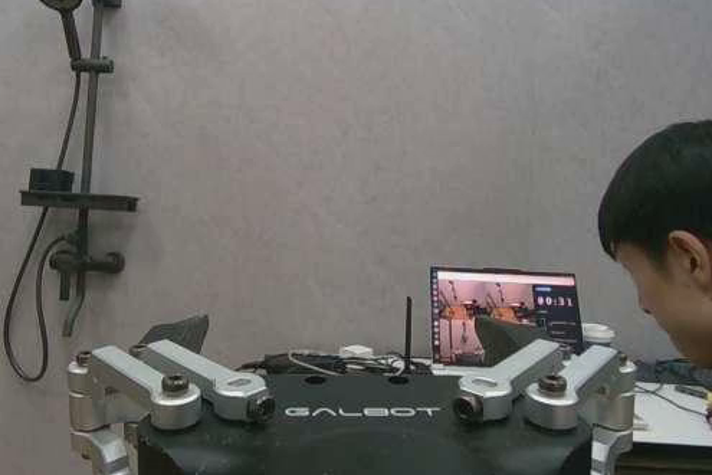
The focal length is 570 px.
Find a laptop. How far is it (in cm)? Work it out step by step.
Position in the image: (471, 300)
Endpoints: (432, 319), (579, 314)
Apparent size = √((579 - 432)² + (319 - 314)²) = 147 px
True size ≈ 34.0 cm
Depth = focal length · true size / apparent size = 570 · 34.0 / 147 = 131.8 cm
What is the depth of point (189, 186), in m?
1.534
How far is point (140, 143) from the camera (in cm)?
154.3
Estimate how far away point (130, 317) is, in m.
1.528
